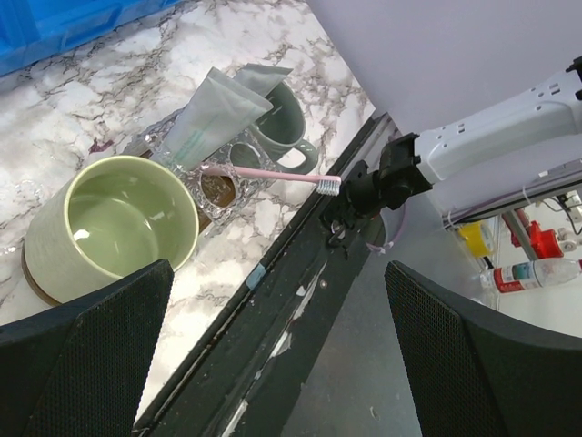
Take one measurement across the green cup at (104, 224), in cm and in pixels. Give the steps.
Physical size ≈ 12.6 cm
Opposite edges: (23, 248), (191, 199)
Size in pixels = sqrt((191 - 23)^2 + (248 - 199)^2) = 175 px
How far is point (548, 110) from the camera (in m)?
0.39
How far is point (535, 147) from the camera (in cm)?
71.9
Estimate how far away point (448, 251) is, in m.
0.83
